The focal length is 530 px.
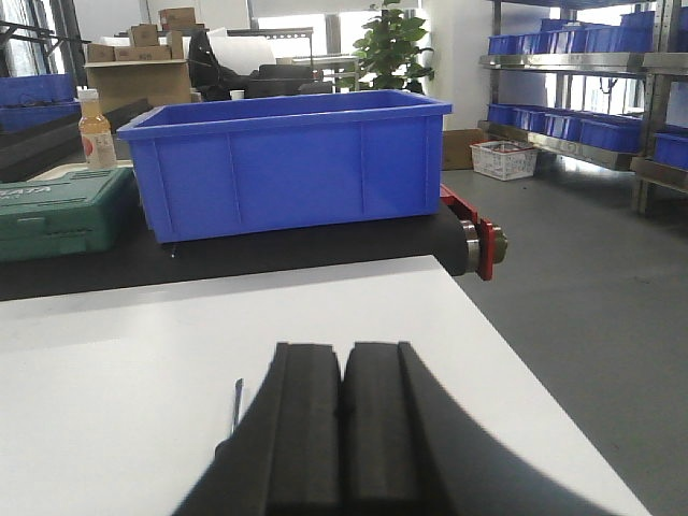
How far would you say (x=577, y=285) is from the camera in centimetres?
233.1

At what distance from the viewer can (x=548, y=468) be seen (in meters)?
0.396

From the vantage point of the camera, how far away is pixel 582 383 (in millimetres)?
1685

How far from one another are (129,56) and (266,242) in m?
2.184

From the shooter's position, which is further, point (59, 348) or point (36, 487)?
point (59, 348)

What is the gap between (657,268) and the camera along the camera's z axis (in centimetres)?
244.2

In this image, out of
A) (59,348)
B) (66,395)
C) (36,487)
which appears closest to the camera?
(36,487)

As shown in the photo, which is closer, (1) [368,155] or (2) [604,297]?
(1) [368,155]

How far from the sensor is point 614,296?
87.54 inches

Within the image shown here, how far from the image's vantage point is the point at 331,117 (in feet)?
2.462

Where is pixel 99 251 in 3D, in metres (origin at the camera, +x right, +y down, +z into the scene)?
(-0.357, 0.016, 0.782)

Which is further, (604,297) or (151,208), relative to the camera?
(604,297)

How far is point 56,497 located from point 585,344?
72.42 inches

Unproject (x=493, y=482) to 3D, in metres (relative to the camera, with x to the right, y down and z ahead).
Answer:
(0.020, 0.032, 0.072)

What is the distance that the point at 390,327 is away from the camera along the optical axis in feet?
1.987

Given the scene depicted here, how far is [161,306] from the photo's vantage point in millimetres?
692

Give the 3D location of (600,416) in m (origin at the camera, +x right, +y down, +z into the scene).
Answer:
(0.731, 0.505, 1.533)

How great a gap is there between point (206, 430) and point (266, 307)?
22.6cm

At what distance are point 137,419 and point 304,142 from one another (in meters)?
0.438

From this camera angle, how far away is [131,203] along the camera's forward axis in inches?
36.28

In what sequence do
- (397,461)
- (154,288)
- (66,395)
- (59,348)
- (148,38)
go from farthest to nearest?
(148,38) > (154,288) > (59,348) > (66,395) > (397,461)

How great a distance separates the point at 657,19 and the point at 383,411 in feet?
10.977

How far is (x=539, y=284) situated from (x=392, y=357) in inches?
95.39
